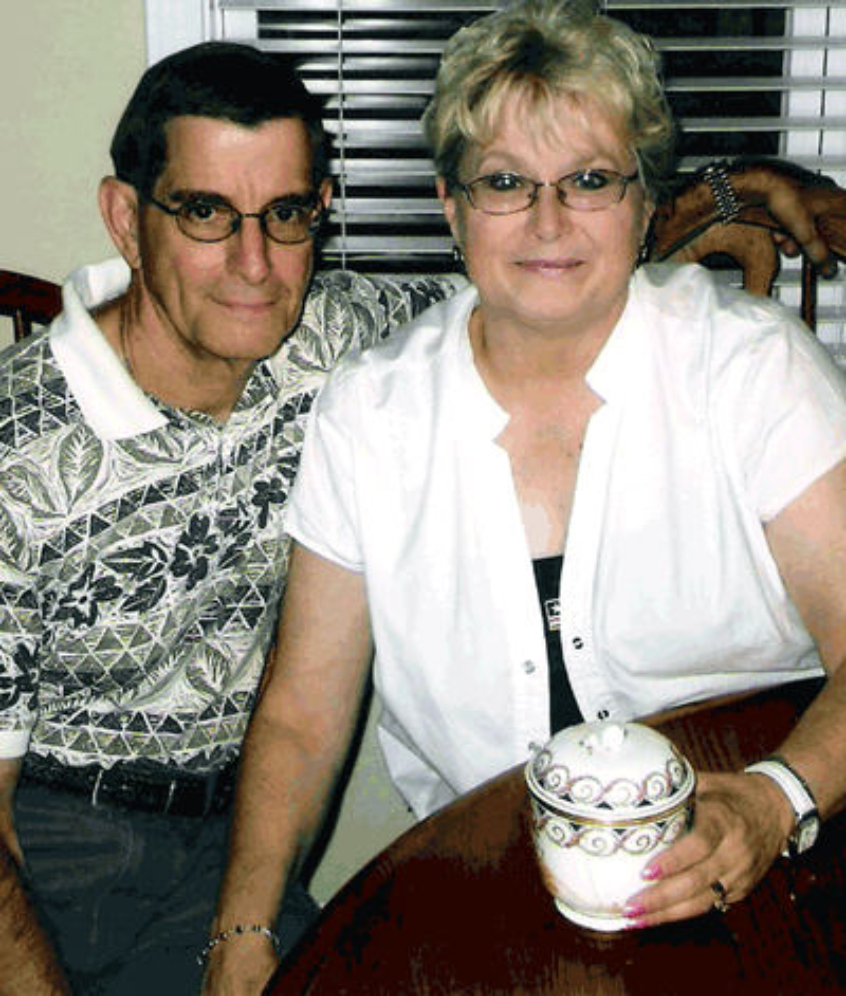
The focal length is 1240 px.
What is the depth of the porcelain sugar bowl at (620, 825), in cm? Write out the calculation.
Edges: (609, 720), (609, 932)
Actual size ≈ 15.5 cm
Apparent size = 932 - 720 = 212 px
Distance from the camera = focal length × actual size / apparent size = 1240 × 15.5 / 212 = 90.7 cm
